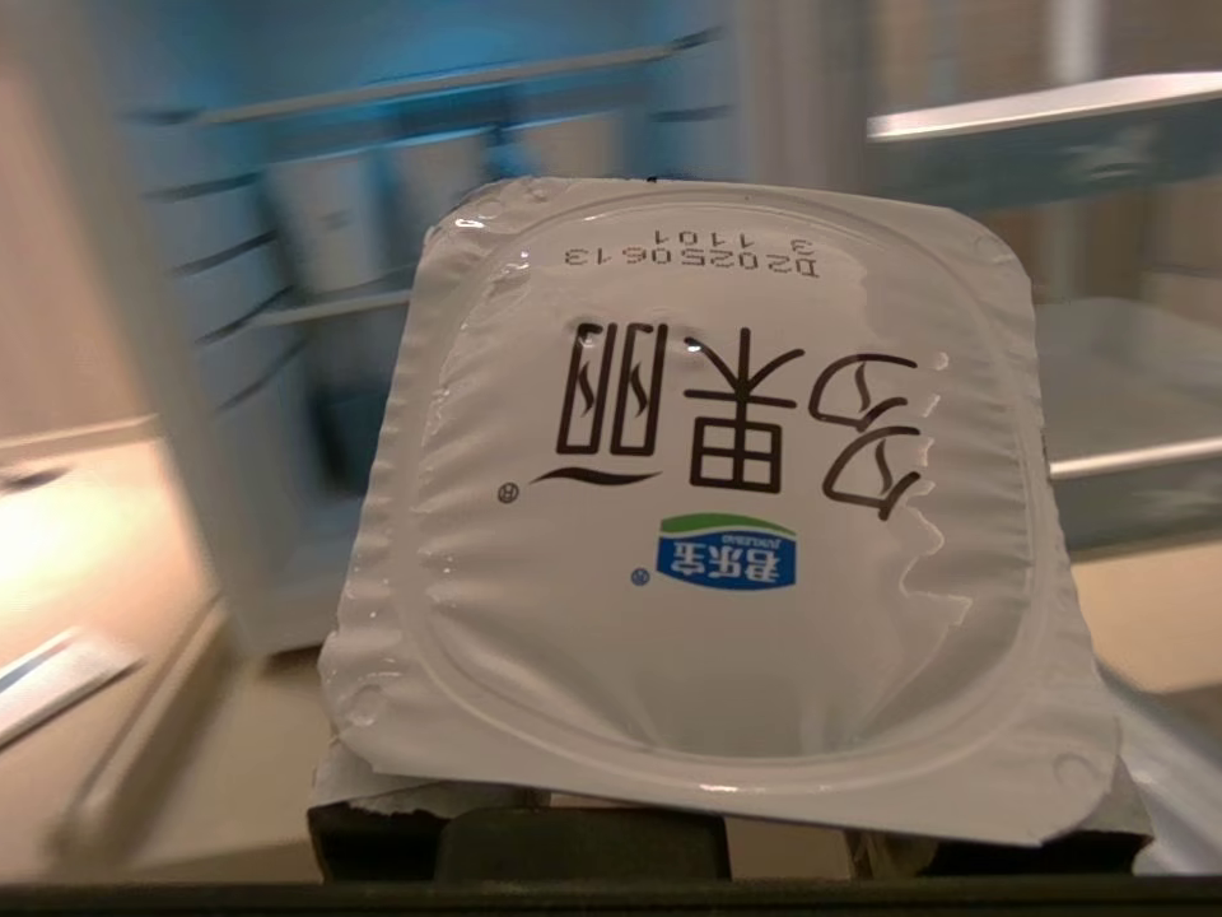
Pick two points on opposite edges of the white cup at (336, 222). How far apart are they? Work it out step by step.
Actual size ≈ 6.4 cm
Opposite edges: (287, 230), (381, 215)
Size in the image = √((381 − 287)² + (230 − 215)²) = 95 px
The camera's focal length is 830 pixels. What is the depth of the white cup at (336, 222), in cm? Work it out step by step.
Depth = focal length × actual size / size in the image = 830 × 6.4 / 95 = 55.9 cm
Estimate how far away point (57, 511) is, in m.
0.849
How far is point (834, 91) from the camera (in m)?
0.357
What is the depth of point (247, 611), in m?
0.504
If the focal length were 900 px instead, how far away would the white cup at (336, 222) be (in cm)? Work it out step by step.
Depth = focal length × actual size / size in the image = 900 × 6.4 / 95 = 60.6 cm
